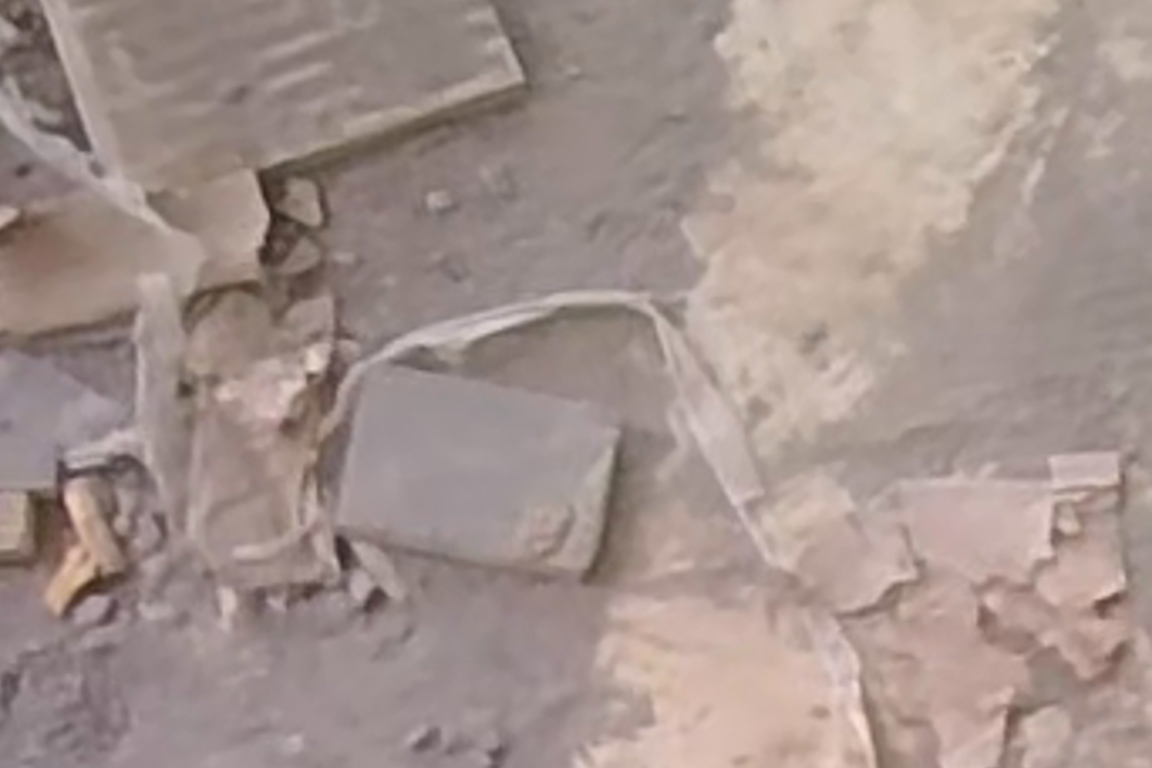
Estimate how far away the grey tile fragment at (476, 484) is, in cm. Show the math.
Endpoints: (344, 445), (612, 497)
True span ~ 8.6 cm
Apparent span = sqrt((612 - 344)**2 + (497 - 445)**2) = 273 px
Focal length ~ 2040 px
Distance from the camera = focal length * true span / apparent span = 2040 * 8.6 / 273 = 64.3 cm
